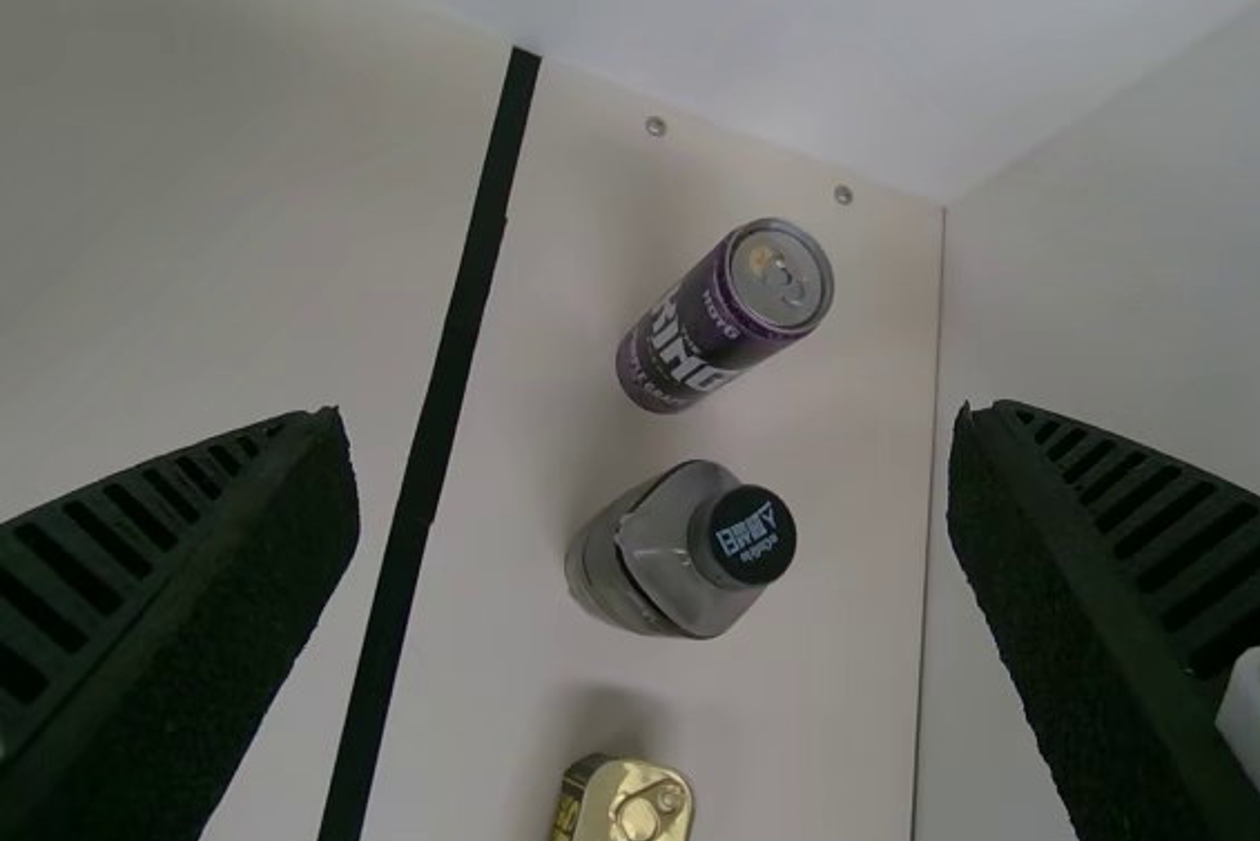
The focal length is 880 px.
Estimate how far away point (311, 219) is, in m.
0.460
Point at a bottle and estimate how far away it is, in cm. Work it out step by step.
Pixel: (676, 558)
Edges: (625, 496), (742, 613)
Span in the image = √((742 - 625)² + (613 - 496)²) = 165 px
Physical span ≈ 7.2 cm
Distance from the camera = focal length × physical span / span in the image = 880 × 7.2 / 165 = 38.4 cm
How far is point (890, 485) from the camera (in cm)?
56.2
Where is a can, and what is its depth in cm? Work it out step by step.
Pixel: (754, 295)
Edges: (692, 268), (751, 366)
Span in the image = √((751 - 692)² + (366 - 268)²) = 114 px
Physical span ≈ 5.3 cm
Distance from the camera = focal length × physical span / span in the image = 880 × 5.3 / 114 = 40.9 cm
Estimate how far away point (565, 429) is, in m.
0.486
